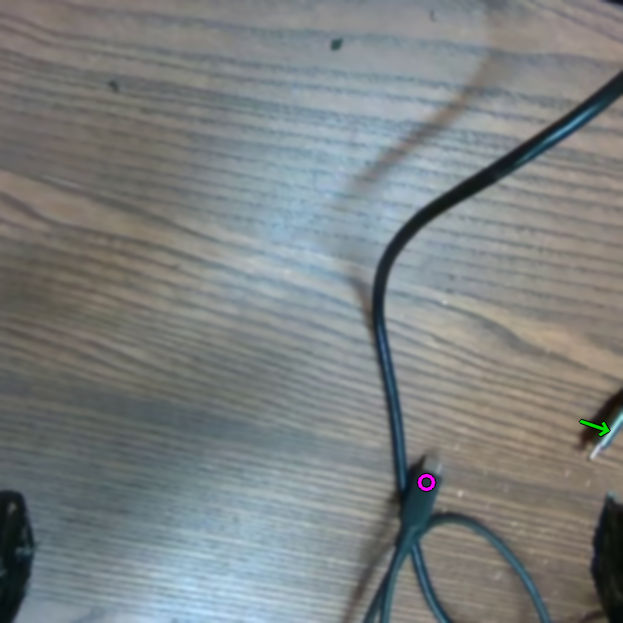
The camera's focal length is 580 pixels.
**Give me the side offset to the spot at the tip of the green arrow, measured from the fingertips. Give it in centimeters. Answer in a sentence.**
Measured left/right from the fingertips, the spot at the tip of the green arrow sits 13.2 cm to the right.

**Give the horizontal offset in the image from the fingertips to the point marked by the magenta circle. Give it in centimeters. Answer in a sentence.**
To line the gripper up with the point marked by the magenta circle, it needs to move 4.6 cm to the right.

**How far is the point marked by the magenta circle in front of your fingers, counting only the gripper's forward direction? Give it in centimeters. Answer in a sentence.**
Moving straight along its axis, the tool tip reaches the level of the point marked by the magenta circle after 12.7 cm.

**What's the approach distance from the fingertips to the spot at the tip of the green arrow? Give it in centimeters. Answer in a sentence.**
Along the tool axis, the spot at the tip of the green arrow sits beyond the tool tip by 14.8 cm.

